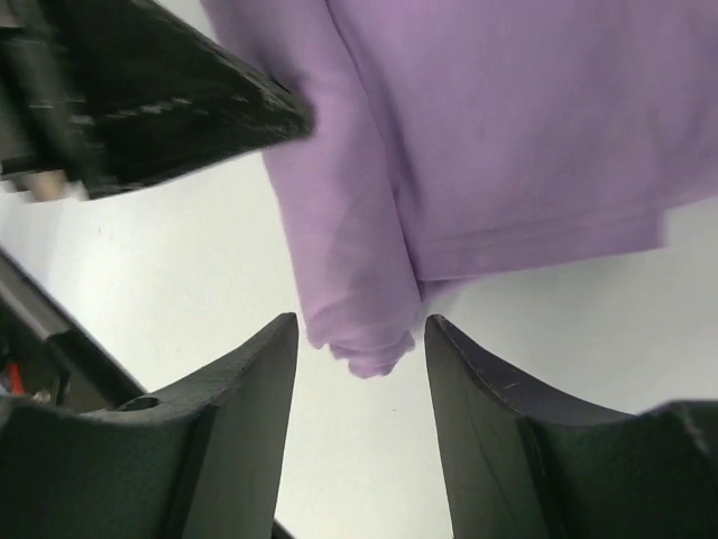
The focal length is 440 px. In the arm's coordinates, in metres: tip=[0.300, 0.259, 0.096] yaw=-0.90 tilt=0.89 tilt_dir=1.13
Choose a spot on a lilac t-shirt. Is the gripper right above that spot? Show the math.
Lilac t-shirt: at (495, 135)
Spot straight below the gripper: (434, 283)
Offset right in the picture: about 0.028 m
Offset up in the picture: about 0.068 m
Picture right, in the arm's axes = (cos(yaw), sin(yaw)) = (cos(-0.90), sin(-0.90)) = (0.622, -0.783)
Picture up, in the arm's axes = (-sin(yaw), cos(yaw)) = (0.783, 0.622)
Move = offset right * picture right + offset up * picture up = 0.028 * (0.622, -0.783) + 0.068 * (0.783, 0.622) = (0.071, 0.020) m
Goal = tip + move = (0.300, 0.259) + (0.071, 0.020) = (0.371, 0.279) m
Distance to move = sqrt(0.071^2 + 0.020^2) = 0.074 m
Lined up (within 0.02 m)? 0.074 >= 0.02, so no
